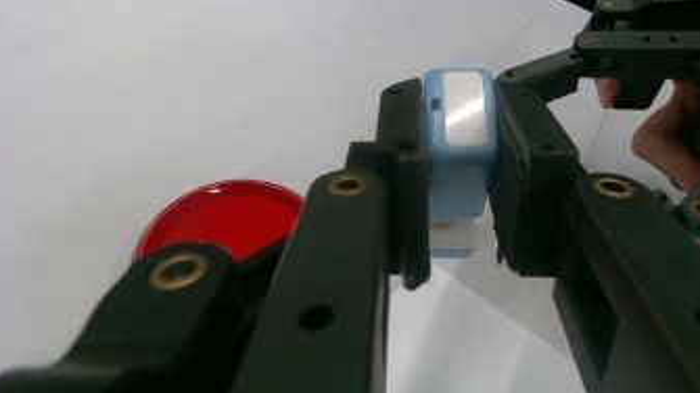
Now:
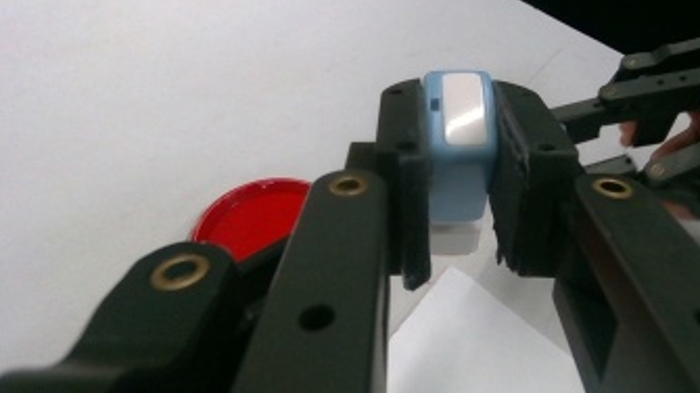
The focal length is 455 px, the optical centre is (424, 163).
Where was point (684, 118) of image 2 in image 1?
[671, 84]
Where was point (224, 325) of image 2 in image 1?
on the gripper
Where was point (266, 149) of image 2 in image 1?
[222, 147]
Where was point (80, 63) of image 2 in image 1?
[12, 67]
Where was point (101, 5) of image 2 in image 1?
[34, 0]
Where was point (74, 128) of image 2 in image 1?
[8, 140]
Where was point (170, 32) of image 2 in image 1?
[113, 26]
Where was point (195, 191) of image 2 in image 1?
[145, 198]
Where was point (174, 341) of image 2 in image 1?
on the gripper
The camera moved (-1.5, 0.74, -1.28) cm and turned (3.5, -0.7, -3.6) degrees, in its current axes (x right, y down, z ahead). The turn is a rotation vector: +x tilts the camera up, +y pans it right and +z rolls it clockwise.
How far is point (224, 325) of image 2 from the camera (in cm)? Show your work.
Same point in image 1: it moves with the camera, so can't triangulate
Estimated depth ≈ 5.9 cm
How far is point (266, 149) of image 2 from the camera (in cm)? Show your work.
Same point in image 1: (222, 147)
Lens distortion: small
Without the rotation = (222, 147) rotated by (-3.5, 0.7, 3.6) degrees = (229, 162)
Disparity in x = 229 − 266 = -37 px
Pixels from centre = 229 − 424 = -195 px
Depth = (focal length × move right − pixels from centre × move ahead) ÷ disparity = (455 × (-1.5) − (-195) × (-1.28)) ÷ (-37) = (-682.5 − 249.6) ÷ (-37) = -932.1 ÷ (-37) = 25.2 cm
